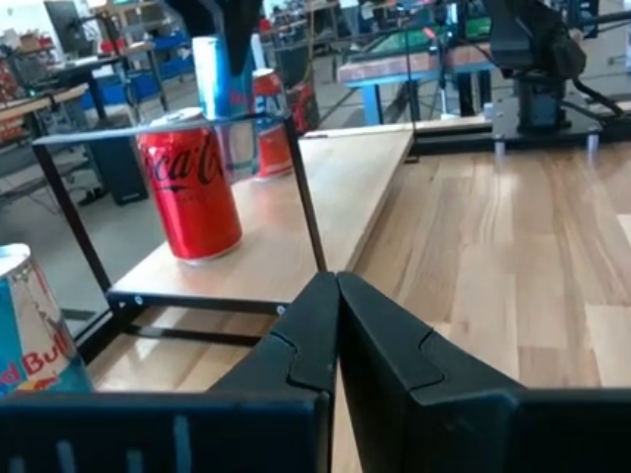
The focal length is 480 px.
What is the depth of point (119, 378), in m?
0.36
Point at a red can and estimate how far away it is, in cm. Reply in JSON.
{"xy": [181, 156], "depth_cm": 37.2}
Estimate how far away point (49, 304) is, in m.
0.27
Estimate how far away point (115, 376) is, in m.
0.37
